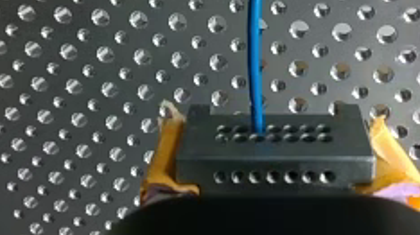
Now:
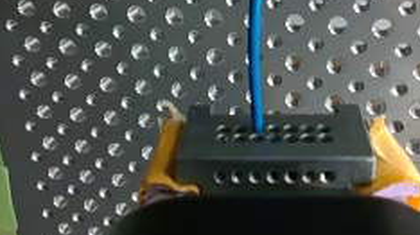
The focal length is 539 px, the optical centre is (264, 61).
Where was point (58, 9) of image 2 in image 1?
[23, 13]
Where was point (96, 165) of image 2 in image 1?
[64, 167]
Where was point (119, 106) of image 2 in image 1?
[86, 108]
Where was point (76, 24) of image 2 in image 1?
[41, 27]
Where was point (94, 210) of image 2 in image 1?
[64, 211]
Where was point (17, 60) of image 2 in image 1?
out of view
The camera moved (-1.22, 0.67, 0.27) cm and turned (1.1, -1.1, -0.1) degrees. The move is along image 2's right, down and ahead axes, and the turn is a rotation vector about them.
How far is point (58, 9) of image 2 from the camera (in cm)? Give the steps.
Match in image 1: (23, 13)
Lens distortion: small
With the camera's turn undone = (23, 13) rotated by (-1.1, 1.1, 0.1) degrees = (36, 23)
Shift in x = 36 - 58 = -22 px
Pixels from centre = 36 - 264 = -228 px
Depth = (focal length * move right - pixels from centre * move ahead) / shift = (539 * (-1.22) - (-228) * 0.27) / (-22) = (-657.58 - (-61.56)) / (-22) = -596.02 / (-22) = 27.1 cm
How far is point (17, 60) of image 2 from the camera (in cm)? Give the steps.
Match in image 1: out of view, so can't triangulate
Depth ≈ 29.3 cm
